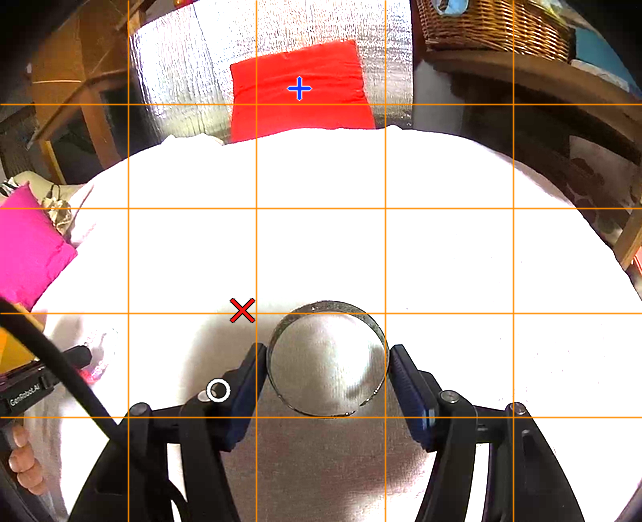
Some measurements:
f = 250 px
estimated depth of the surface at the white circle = 3.1in
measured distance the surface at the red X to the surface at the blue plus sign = 25.9in
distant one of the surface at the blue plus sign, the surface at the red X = the surface at the blue plus sign
